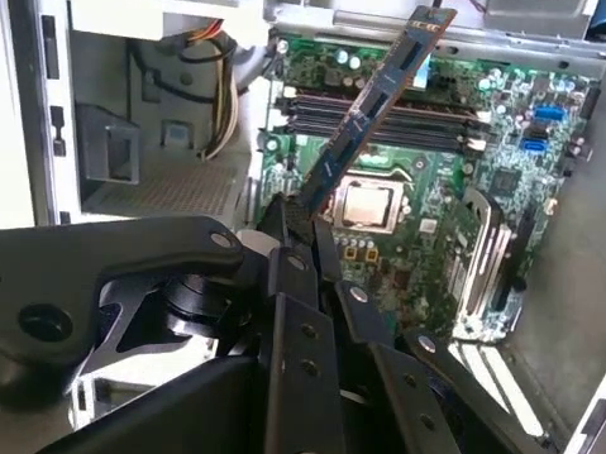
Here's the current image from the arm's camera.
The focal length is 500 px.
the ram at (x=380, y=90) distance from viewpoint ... 16.3 cm.
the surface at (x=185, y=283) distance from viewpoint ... 10.4 cm.
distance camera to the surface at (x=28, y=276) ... 7.1 cm.
